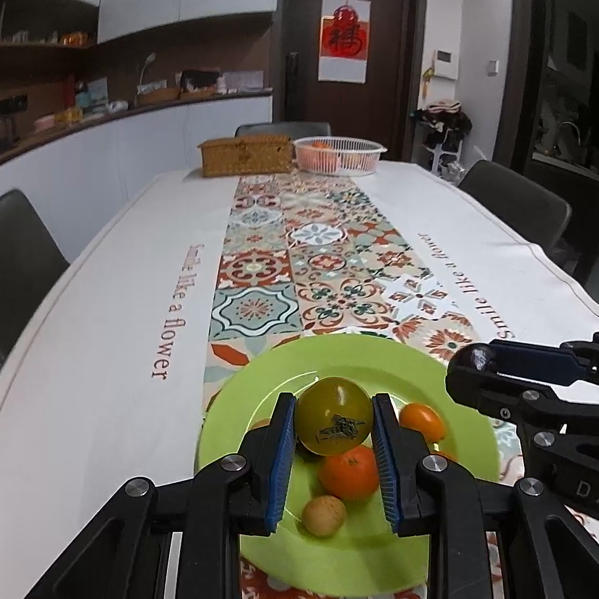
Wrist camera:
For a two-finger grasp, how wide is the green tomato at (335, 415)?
2.6 cm.

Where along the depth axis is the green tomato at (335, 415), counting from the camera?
10.1 cm.

